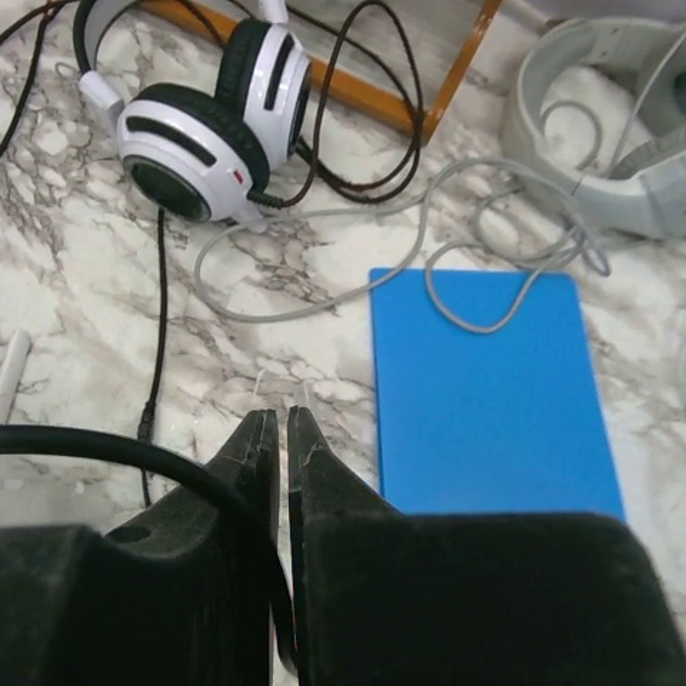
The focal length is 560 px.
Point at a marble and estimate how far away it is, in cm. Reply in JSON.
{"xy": [45, 250], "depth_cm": 40.5}
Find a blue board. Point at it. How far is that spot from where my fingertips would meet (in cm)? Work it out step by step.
Where the fingertips would meet: at (282, 420), depth ≈ 14.9 cm
Blue board: at (492, 428), depth ≈ 38.2 cm
Ahead = object depth − fingertip depth = 38.2 − 14.9 = 23.3 cm
Right of the fingertips ≈ 13.4 cm
Down from the fingertips ≈ 3.6 cm
Distance = √(ahead² + right² + down²) = √(23.3² + 13.4² + 3.6²) = 27.1 cm
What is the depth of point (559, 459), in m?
0.38
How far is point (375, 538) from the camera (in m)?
0.03
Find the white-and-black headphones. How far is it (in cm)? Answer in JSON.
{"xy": [196, 150], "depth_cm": 33.7}
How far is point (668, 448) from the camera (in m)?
0.40
